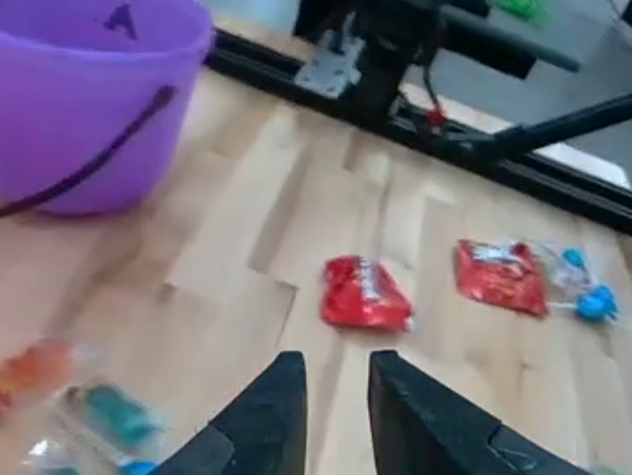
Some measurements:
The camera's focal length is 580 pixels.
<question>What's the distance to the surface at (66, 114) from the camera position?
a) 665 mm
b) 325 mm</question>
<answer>b</answer>
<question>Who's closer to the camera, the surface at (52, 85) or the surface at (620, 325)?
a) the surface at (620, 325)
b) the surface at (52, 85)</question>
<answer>b</answer>
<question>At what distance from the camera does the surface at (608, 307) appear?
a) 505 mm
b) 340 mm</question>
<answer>a</answer>
